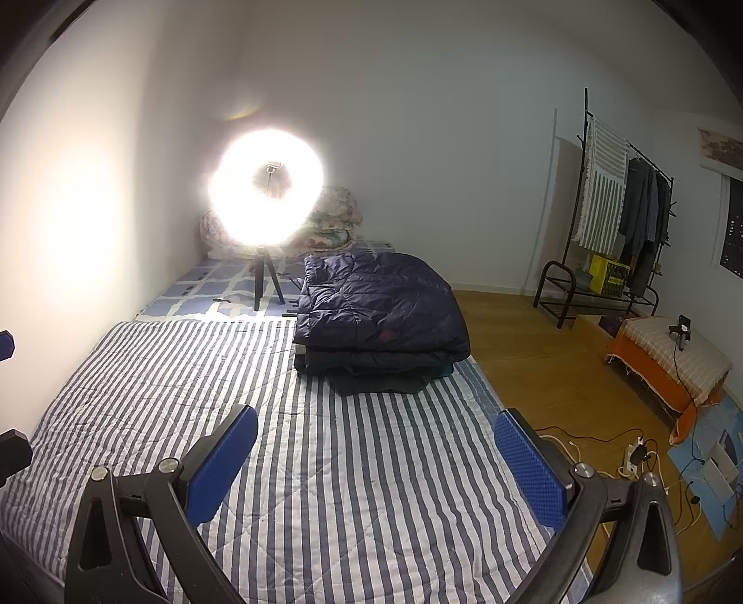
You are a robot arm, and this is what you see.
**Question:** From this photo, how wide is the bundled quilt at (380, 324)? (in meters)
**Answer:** Approximately 0.297 meters

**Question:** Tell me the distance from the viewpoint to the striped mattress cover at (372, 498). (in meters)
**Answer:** Approximately 0.332 meters

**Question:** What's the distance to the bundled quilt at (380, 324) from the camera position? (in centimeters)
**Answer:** Approximately 47.5 centimeters

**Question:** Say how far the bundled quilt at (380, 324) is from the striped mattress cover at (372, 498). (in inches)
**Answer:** Approximately 10.8 inches

